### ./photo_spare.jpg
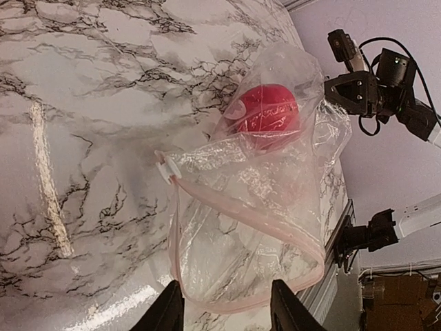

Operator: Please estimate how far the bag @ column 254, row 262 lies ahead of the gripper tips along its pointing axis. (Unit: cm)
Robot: around 11.9 centimetres
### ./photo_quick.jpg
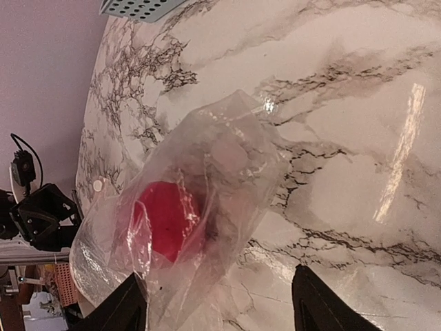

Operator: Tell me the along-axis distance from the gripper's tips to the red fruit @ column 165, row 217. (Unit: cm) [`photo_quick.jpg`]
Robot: around 7.4 centimetres
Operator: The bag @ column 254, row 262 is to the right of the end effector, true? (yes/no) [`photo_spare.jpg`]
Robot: yes
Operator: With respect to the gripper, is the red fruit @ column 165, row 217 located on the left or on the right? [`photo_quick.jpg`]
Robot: left
